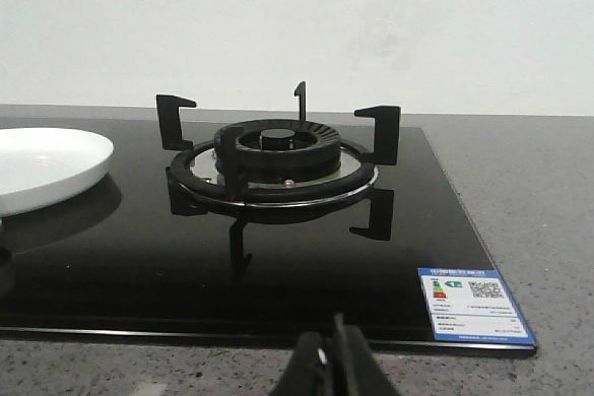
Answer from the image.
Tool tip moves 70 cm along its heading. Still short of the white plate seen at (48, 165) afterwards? No
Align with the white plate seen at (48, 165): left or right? Left
